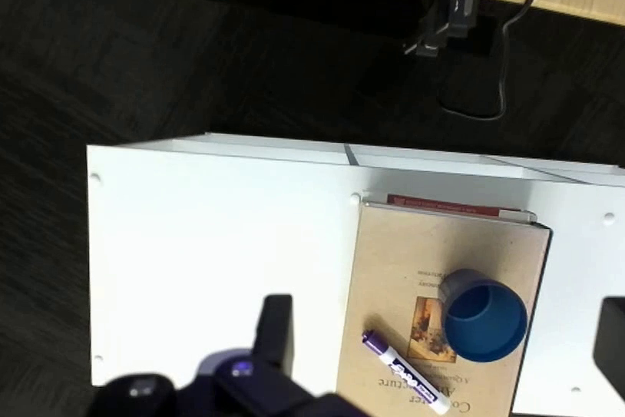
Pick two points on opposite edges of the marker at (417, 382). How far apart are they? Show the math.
Actual size ~ 12.2 cm
Opposite edges: (364, 333), (447, 410)
Size in the image = sqrt((447 - 364)**2 + (410 - 333)**2) = 113 px
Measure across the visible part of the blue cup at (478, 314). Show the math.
Actual size ~ 8.4 cm
Opposite edges: (442, 319), (526, 309)
Size in the image = sqrt((526 - 442)**2 + (319 - 309)**2) = 85 px
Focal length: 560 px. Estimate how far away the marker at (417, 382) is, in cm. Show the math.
Distance = focal length * actual size / size in the image = 560 * 12.2 / 113 = 60.5 cm
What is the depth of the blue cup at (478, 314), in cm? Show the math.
Distance = focal length * actual size / size in the image = 560 * 8.4 / 85 = 55.3 cm
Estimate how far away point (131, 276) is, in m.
0.67
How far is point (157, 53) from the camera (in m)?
1.19
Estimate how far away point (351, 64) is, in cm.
120.2
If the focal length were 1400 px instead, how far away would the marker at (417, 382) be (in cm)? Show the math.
Distance = focal length * actual size / size in the image = 1400 * 12.2 / 113 = 151.2 cm
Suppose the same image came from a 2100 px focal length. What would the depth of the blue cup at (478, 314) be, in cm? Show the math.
Distance = focal length * actual size / size in the image = 2100 * 8.4 / 85 = 207.5 cm
